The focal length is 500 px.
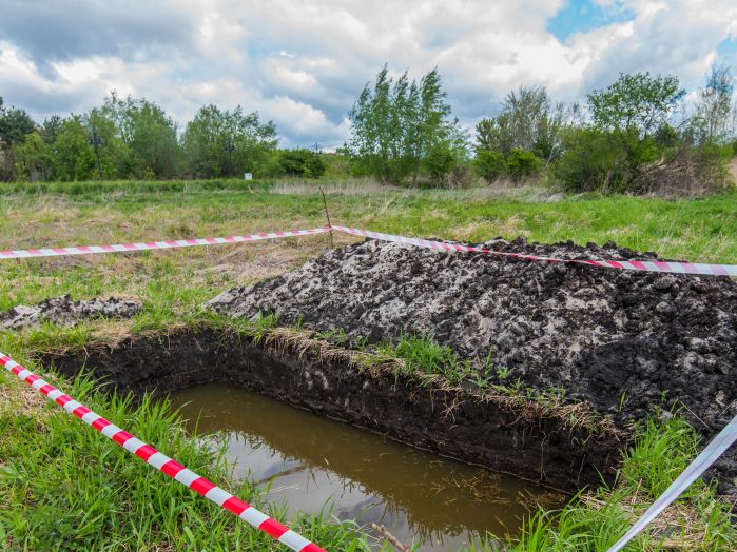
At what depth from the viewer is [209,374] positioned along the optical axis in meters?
5.36

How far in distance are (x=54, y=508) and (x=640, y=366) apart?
3523 millimetres

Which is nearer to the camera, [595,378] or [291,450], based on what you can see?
[595,378]

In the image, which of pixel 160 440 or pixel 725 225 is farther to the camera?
pixel 725 225

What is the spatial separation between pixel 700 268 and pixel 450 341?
6.37 ft

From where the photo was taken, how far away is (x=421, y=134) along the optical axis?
917 inches

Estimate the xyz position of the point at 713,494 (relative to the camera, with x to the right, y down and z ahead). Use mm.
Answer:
(1822, 1154, 2293)

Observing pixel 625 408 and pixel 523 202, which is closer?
pixel 625 408

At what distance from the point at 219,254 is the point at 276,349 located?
5413 millimetres

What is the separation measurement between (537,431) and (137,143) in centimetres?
4732

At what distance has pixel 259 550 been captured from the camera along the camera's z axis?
7.38ft

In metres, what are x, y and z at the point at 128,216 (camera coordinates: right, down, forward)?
(-6.48, -1.52, 15.17)

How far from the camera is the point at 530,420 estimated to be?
10.7 ft

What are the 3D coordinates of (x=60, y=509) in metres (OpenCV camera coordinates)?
(-1.47, 1.16, 2.56)

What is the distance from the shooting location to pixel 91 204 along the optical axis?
19.0 metres

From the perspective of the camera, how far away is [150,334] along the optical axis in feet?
16.9

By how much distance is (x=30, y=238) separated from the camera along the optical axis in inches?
468

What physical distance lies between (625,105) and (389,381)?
14602 millimetres

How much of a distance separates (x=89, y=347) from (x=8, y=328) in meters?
0.86

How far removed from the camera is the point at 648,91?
14.6 metres

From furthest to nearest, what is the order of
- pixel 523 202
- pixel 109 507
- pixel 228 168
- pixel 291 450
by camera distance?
pixel 228 168 > pixel 523 202 > pixel 291 450 > pixel 109 507

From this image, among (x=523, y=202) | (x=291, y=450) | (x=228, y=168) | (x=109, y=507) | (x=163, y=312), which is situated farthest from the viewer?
(x=228, y=168)

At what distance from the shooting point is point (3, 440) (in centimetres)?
312
